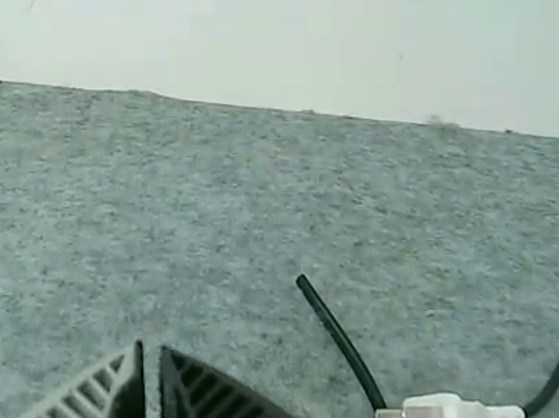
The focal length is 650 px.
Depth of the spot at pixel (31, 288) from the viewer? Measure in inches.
10.2 in
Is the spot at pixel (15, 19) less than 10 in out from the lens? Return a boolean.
false
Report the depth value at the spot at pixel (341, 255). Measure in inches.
12.0 in
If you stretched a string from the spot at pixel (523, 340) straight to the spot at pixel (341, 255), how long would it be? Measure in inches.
3.3 in
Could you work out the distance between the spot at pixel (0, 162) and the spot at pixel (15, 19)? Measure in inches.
4.6 in
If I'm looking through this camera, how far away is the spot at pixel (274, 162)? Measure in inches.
14.6 in
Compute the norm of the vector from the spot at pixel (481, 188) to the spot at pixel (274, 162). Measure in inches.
4.5 in
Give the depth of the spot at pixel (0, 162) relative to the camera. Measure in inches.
13.3 in
